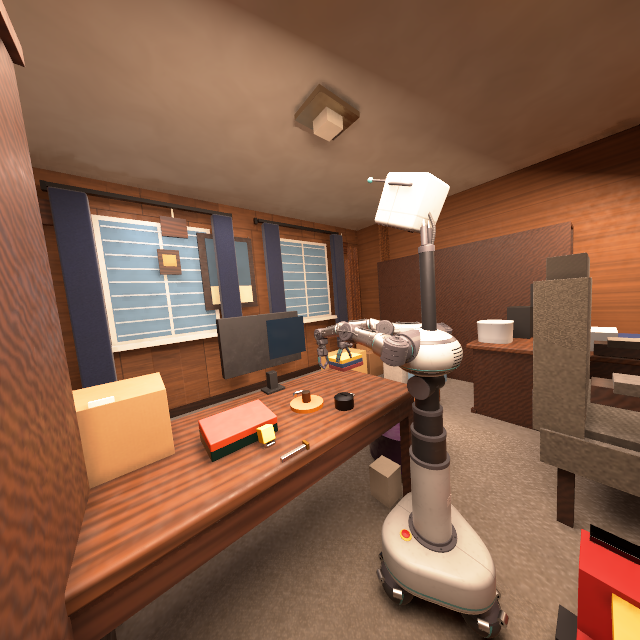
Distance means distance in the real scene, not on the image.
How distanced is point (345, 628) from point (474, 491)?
103.7cm

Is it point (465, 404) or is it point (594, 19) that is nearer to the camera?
point (594, 19)

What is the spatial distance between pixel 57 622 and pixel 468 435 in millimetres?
2403

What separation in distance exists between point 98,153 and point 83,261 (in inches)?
37.64

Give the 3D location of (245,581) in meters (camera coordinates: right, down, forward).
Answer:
(-0.346, 1.214, 1.052)

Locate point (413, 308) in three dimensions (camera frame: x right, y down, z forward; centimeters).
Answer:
(147.8, -18.2, 358.2)

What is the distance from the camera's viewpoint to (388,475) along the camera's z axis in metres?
1.35

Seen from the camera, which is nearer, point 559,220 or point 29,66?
point 29,66

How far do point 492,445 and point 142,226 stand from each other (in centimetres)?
397.7

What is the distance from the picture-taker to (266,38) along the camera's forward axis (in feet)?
4.03

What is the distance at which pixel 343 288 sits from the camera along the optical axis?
13.757 ft

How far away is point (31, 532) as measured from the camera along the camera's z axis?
14.39 inches

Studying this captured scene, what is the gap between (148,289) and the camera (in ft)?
8.34

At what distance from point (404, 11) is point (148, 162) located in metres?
2.30

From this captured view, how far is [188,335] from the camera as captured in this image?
276.7 cm

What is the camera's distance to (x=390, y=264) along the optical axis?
12.485 ft

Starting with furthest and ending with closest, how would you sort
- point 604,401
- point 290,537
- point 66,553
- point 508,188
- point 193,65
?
1. point 508,188
2. point 193,65
3. point 290,537
4. point 604,401
5. point 66,553

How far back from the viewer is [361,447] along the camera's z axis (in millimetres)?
1007

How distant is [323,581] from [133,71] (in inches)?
114.24

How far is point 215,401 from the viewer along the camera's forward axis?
3033 mm

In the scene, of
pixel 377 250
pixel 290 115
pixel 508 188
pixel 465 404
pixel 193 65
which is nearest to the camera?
pixel 193 65

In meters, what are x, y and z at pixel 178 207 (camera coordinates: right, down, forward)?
(-1.644, -1.307, 2.632)

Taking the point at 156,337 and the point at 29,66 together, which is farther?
the point at 156,337
